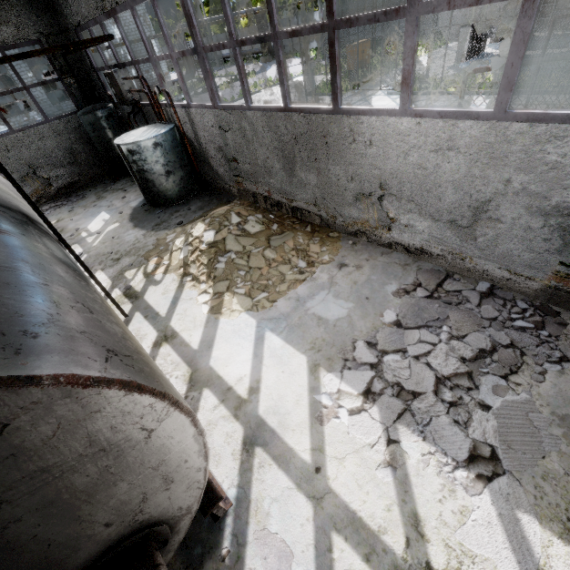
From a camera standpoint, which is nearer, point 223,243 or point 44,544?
point 44,544

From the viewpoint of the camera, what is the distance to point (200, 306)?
613 cm

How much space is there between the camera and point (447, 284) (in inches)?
210

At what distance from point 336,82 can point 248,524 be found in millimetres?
6599

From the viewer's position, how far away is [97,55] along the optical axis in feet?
54.0

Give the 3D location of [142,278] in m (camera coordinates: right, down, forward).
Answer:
(-3.56, -0.17, 7.28)

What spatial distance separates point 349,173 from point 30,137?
13711mm

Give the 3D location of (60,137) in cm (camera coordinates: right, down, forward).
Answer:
(-967, -637, 1260)

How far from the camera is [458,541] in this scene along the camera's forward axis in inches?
114

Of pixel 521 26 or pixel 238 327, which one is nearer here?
pixel 521 26

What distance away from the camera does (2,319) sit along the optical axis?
1.74 metres

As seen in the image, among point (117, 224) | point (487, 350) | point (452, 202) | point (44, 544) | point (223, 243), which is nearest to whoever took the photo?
point (44, 544)

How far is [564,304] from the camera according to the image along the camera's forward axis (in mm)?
4506

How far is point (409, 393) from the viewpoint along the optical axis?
157 inches

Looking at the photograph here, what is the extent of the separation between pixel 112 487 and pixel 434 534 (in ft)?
10.2

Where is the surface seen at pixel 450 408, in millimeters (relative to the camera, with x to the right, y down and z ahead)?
(2138, 1598, 3760)

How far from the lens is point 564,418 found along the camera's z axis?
349 cm

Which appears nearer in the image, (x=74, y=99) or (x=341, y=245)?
(x=341, y=245)

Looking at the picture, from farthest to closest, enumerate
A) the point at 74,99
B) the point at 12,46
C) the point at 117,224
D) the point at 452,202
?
the point at 74,99 → the point at 12,46 → the point at 117,224 → the point at 452,202

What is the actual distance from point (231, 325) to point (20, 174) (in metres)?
13.1

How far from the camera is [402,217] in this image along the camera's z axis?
563 cm

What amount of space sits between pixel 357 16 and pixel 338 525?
663 centimetres

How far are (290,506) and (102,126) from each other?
48.4 feet
